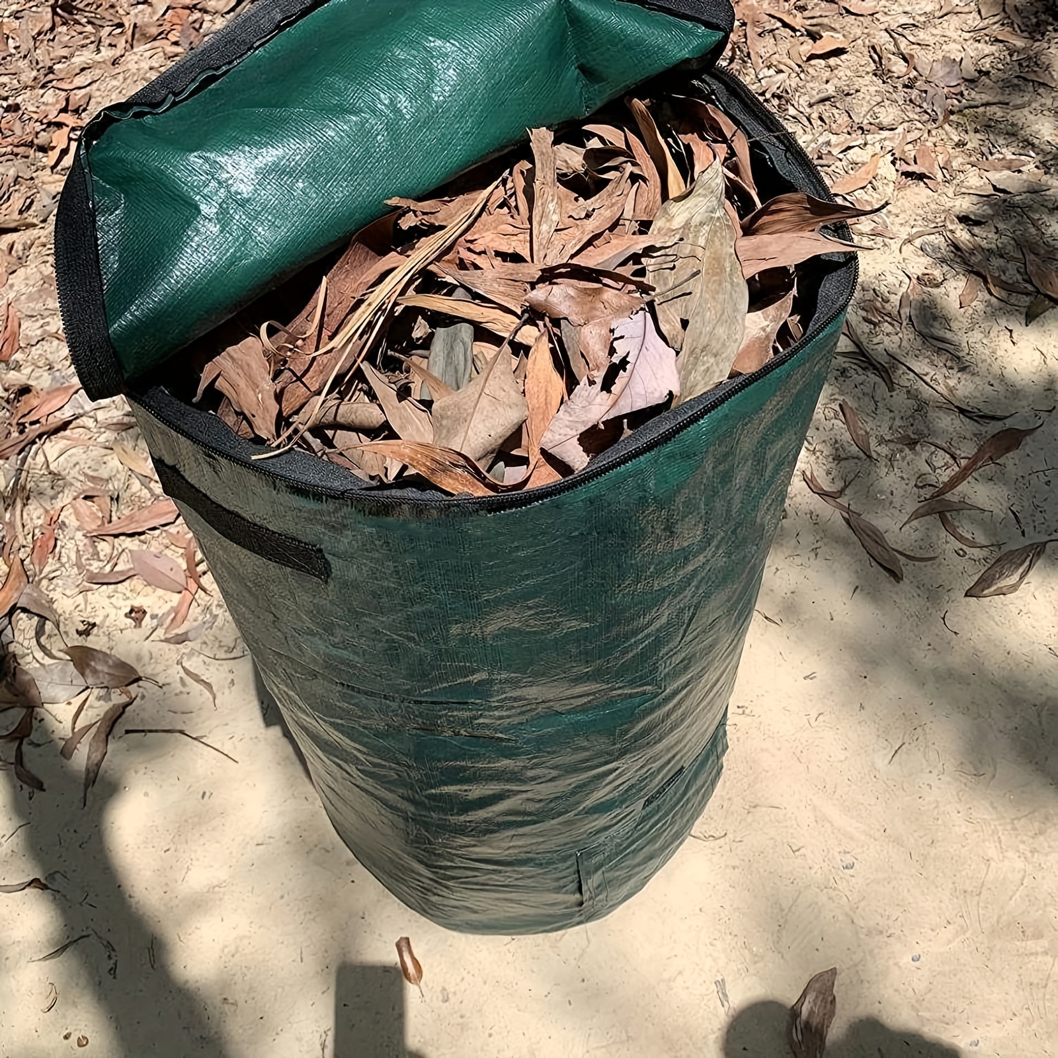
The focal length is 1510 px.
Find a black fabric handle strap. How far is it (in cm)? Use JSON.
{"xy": [246, 527], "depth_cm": 71.8}
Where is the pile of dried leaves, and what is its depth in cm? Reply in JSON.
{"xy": [534, 307], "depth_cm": 75.0}
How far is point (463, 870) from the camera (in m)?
0.978
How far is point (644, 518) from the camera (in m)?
0.693
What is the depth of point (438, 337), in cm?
75.4
